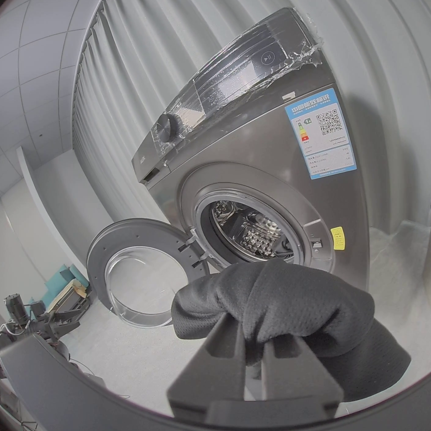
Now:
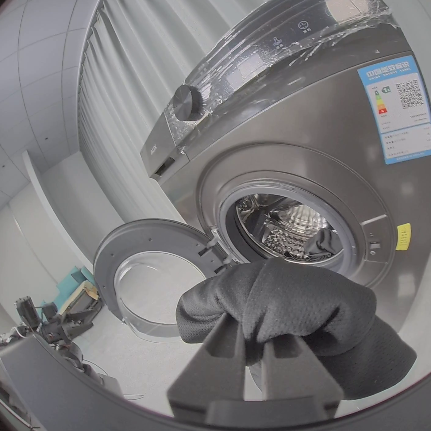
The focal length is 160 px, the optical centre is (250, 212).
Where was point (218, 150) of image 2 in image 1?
[192, 166]
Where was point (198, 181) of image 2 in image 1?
[178, 188]
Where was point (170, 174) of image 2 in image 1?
[155, 181]
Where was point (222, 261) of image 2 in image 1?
[199, 257]
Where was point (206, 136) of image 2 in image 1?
[183, 154]
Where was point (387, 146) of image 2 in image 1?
[311, 165]
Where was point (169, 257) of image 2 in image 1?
[153, 252]
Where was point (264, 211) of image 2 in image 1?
[242, 214]
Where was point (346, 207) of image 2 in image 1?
[289, 213]
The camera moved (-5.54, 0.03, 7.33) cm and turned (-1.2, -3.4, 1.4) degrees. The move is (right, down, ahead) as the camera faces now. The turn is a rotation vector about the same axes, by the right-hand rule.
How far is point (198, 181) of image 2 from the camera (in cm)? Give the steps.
Match in image 1: (178, 188)
Lens distortion: too large to triangulate
Depth by eye ≈ 34.3 cm
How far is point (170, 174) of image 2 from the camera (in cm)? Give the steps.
Match in image 1: (155, 181)
Lens distortion: too large to triangulate
Depth by eye ≈ 37.7 cm
